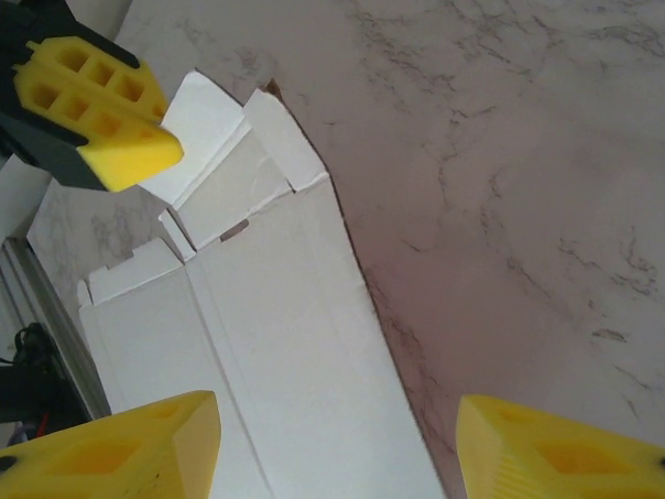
- closer to camera (point (632, 365) vs point (375, 463)): Point (375, 463)
- estimated depth of point (22, 1): 19.0 cm
- point (232, 227) camera distance: 20.6 cm
- greater camera distance (point (531, 64), point (22, 25)): Point (531, 64)
- dist point (375, 463) to point (415, 377): 10.6 cm
- point (415, 377) distance from viewpoint: 26.7 cm
